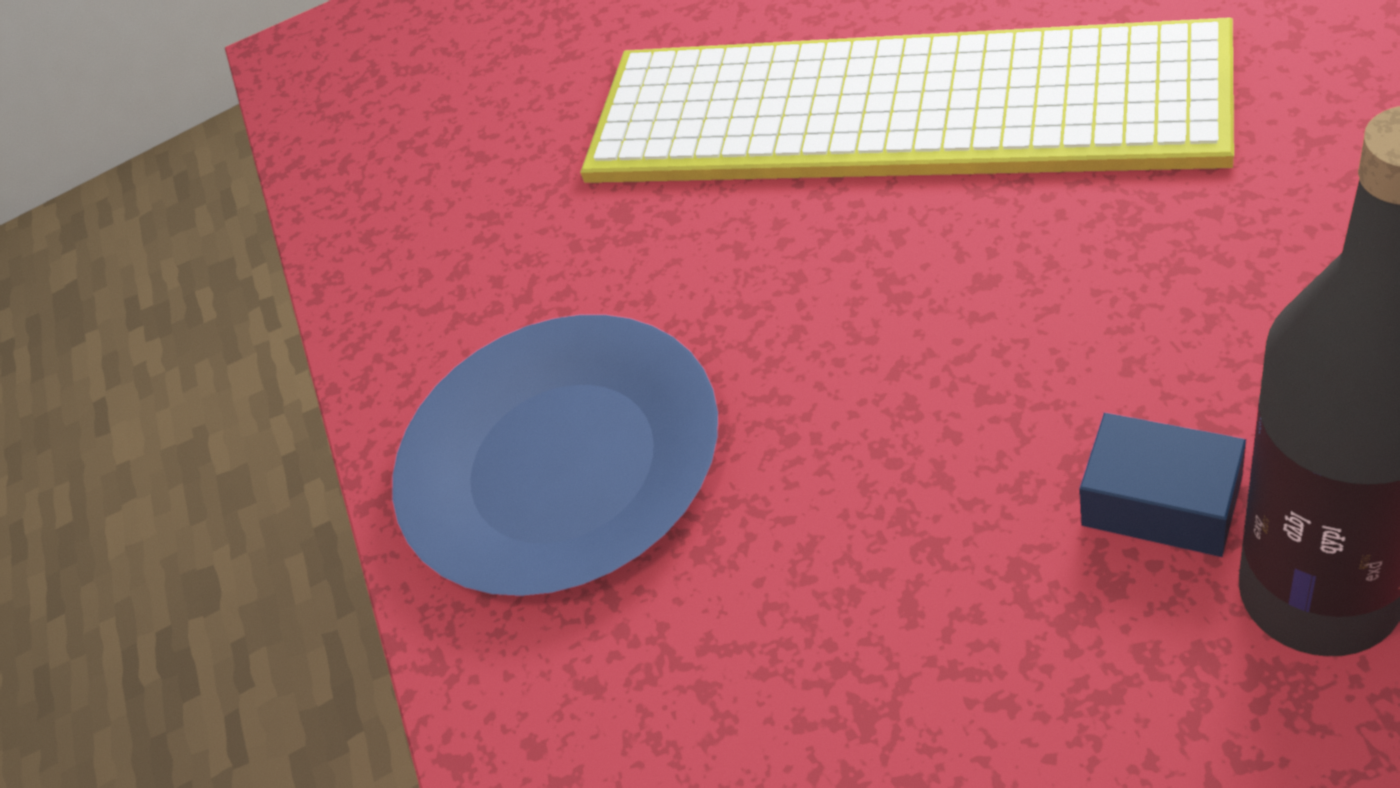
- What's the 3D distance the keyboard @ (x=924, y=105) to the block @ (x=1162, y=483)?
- About 34.9 cm.
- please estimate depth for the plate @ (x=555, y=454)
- About 85.6 cm.
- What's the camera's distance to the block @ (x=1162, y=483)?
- About 70.7 cm.
